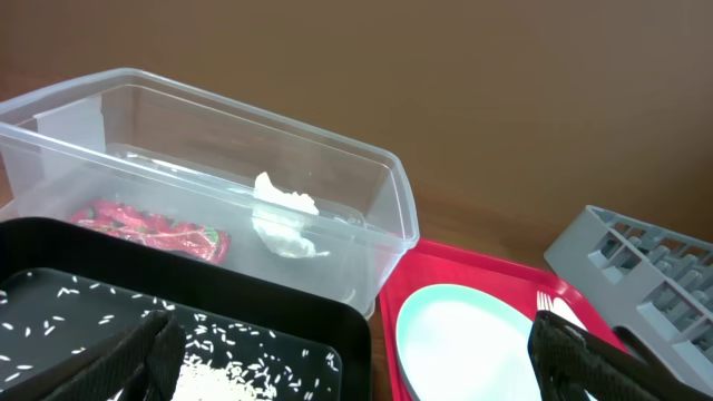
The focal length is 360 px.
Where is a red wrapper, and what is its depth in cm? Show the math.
Pixel: (115, 218)
Opposite edges: (82, 210), (226, 249)
Apparent span = sqrt((226 - 82)**2 + (249 - 210)**2) = 149 px
True span ~ 12.4 cm
Depth = focal length * true span / apparent span = 360 * 12.4 / 149 = 30.0 cm
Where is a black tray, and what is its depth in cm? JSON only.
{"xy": [58, 255], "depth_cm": 26.8}
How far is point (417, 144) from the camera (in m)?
0.61
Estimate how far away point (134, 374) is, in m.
0.08
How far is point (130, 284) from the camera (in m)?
0.28
